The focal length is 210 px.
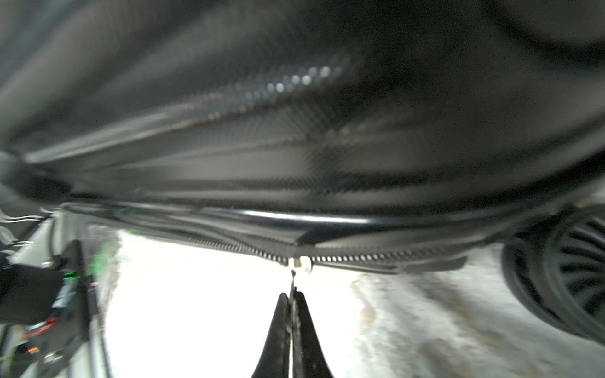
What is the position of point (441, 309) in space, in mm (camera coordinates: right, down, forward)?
(89, 70, 130)

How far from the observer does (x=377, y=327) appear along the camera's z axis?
139mm

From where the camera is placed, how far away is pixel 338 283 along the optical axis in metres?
0.16

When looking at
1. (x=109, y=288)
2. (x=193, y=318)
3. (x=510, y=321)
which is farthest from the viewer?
(x=109, y=288)

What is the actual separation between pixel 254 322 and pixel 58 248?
17.80 inches

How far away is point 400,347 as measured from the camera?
12.9cm

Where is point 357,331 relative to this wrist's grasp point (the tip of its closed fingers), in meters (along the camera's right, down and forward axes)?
(0.041, 0.040, 0.047)

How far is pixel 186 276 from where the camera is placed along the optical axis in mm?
230

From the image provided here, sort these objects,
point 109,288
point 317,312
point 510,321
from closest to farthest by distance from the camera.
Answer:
point 510,321, point 317,312, point 109,288

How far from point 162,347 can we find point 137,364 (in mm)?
32

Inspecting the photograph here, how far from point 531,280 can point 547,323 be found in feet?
0.07

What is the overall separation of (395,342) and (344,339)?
0.104 ft

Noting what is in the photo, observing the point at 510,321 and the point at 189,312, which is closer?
the point at 510,321

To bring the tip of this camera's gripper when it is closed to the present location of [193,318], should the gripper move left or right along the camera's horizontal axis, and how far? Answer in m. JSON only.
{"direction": "left", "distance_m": 0.099}

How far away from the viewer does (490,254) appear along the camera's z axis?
0.13 metres

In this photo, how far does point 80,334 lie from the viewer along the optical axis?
0.806 ft

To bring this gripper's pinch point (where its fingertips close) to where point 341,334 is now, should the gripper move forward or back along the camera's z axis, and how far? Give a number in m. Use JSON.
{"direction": "forward", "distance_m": 0.050}

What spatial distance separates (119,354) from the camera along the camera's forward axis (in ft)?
0.72

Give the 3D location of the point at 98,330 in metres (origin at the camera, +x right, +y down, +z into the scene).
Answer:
(-0.233, 0.158, 0.249)

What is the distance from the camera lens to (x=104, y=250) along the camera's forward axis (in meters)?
0.32

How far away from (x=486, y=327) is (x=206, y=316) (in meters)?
0.21

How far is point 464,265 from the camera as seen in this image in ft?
0.44

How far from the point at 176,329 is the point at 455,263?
9.54 inches

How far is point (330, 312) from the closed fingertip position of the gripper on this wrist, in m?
0.07

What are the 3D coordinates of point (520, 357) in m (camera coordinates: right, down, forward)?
(0.115, 0.081, 0.108)

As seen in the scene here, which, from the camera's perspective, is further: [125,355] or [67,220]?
[67,220]

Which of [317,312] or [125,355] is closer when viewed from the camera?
[317,312]
